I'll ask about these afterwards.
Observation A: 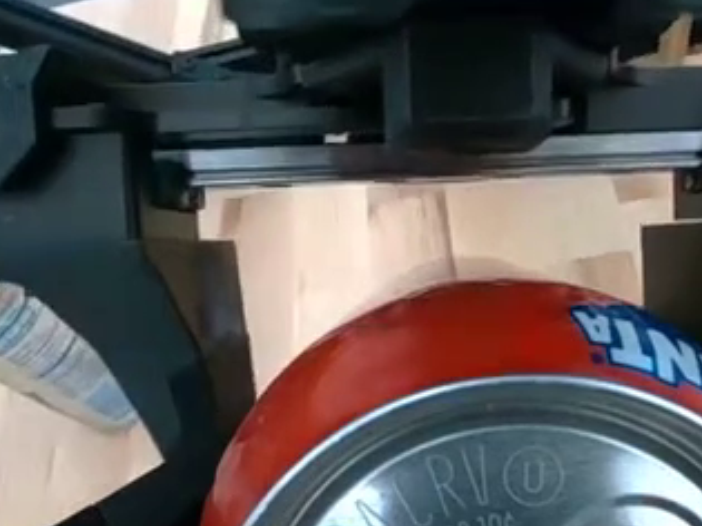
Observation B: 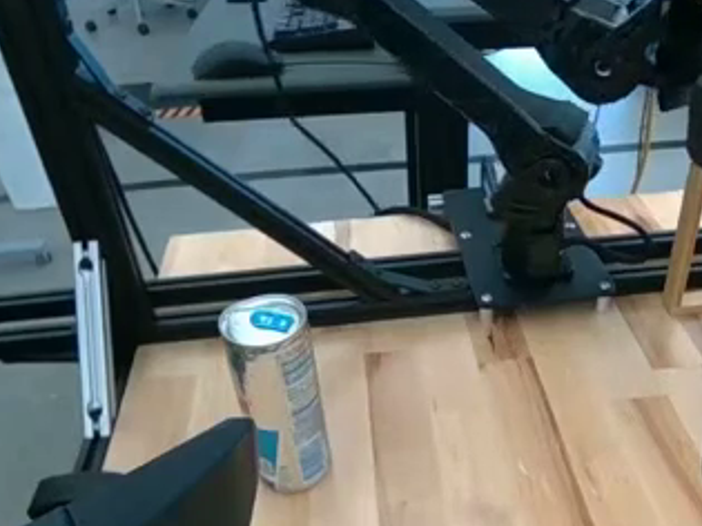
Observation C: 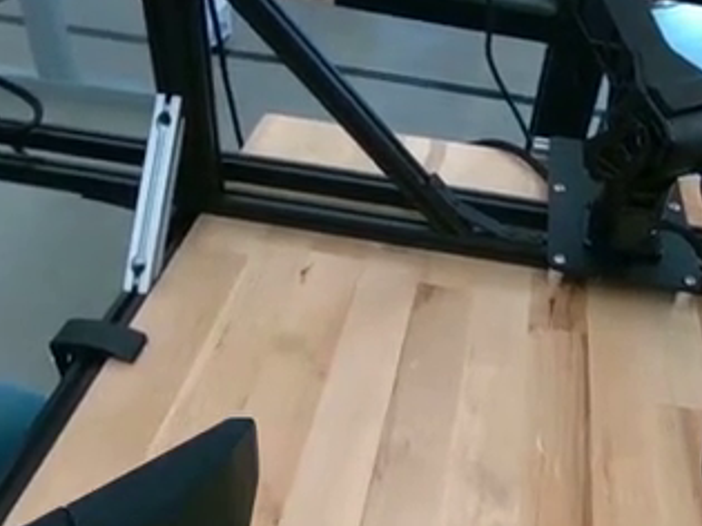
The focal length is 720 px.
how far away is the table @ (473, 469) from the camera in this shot 442 millimeters
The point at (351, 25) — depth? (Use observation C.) 2990 millimeters
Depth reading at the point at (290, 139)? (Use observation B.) 2928 millimeters
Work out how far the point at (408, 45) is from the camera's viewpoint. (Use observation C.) 2862 millimeters
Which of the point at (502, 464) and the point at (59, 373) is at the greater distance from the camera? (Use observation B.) the point at (59, 373)
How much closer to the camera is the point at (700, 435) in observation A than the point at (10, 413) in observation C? 460 millimeters
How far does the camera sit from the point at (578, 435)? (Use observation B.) 506 millimeters
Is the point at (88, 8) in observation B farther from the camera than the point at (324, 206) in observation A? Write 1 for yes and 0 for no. 1
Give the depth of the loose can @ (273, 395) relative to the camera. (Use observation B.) 440 millimeters
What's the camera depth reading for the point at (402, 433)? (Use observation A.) 64 millimeters
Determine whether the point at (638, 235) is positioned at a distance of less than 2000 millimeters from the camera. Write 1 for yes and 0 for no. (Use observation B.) 1
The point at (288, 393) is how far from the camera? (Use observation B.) 441 millimeters
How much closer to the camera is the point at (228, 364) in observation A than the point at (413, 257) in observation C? 468 millimeters
